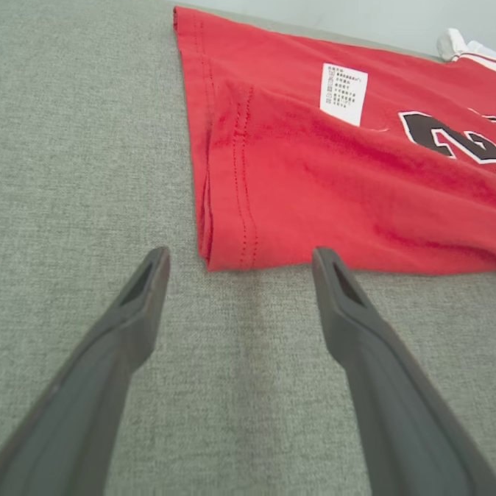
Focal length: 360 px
If the garment at (396, 158) swapped spots with whatever lies at the centre of the frame, would the centre item head right or left?
Right.

Between the garment at (396, 158) and the image centre, which has the smaller pixel x-coordinate, the centre or the object?
The centre.

